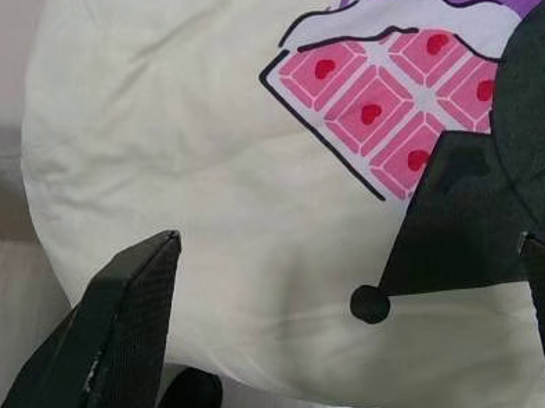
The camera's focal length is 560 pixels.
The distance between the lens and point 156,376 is 97 millimetres.
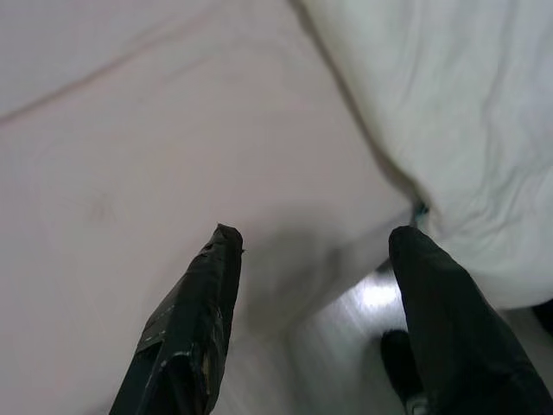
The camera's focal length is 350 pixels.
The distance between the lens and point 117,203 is 278 millimetres.
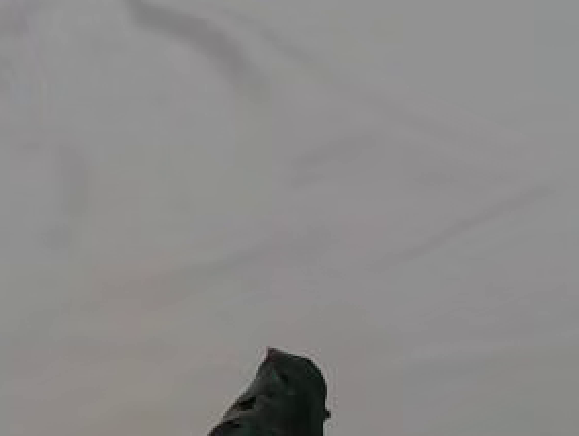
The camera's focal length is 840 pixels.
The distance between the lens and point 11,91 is 232 millimetres.
